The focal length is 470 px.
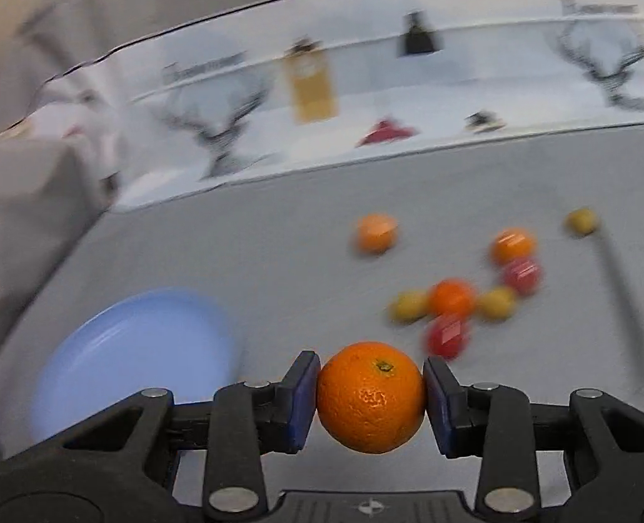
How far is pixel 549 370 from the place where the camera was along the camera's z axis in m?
0.304

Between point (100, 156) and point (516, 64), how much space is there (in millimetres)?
648

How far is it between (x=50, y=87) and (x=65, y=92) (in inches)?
1.52

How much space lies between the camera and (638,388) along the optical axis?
264mm

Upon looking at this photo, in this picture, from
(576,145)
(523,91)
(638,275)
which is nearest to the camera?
(638,275)

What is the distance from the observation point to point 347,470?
0.286m

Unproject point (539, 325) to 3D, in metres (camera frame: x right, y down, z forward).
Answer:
(0.171, 0.051, 0.338)

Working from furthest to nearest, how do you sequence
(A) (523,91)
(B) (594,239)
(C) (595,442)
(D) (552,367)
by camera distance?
(A) (523,91) > (B) (594,239) > (D) (552,367) > (C) (595,442)

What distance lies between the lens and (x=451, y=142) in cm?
59.5

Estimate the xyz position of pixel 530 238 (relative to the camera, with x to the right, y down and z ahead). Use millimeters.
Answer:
(185, -20, 386)

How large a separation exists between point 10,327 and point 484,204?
551mm

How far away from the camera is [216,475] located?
6.5 cm

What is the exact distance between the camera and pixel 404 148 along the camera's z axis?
23.95 inches

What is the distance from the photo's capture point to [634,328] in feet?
0.993

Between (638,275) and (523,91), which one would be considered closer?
(638,275)

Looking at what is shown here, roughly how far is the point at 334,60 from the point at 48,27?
0.510 metres

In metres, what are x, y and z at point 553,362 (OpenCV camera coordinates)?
(0.169, 0.076, 0.309)

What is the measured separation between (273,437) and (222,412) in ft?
0.052

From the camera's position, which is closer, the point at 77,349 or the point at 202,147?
the point at 77,349

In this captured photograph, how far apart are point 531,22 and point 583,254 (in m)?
0.396

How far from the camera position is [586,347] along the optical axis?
12.14 inches

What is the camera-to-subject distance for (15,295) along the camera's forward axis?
1.501 ft
